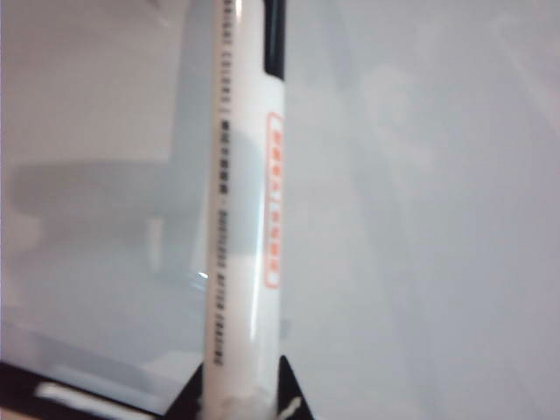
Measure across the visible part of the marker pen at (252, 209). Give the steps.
Actual span ≈ 1.6 cm
Edges: (208, 208), (281, 211)
Apparent span = √((281 − 208)² + (211 − 208)²) = 73 px
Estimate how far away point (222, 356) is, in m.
0.079
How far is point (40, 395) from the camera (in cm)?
37.2
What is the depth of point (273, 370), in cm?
8.3
